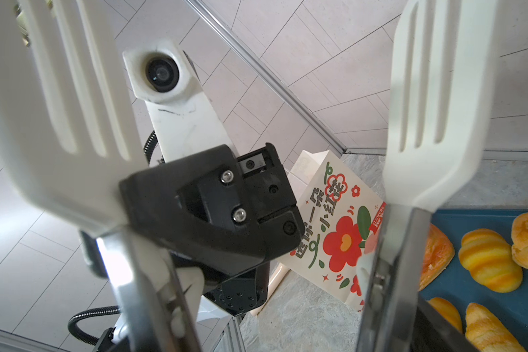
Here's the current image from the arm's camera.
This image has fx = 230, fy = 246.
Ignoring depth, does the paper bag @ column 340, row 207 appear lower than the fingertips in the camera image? no
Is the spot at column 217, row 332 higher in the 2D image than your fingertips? no
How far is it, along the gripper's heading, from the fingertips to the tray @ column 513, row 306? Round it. 14 centimeters
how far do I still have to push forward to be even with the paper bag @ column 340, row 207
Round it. 30 centimeters
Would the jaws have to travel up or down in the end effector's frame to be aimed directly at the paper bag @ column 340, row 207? down
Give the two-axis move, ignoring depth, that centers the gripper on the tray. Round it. right by 31 centimeters; down by 21 centimeters
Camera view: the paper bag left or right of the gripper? right
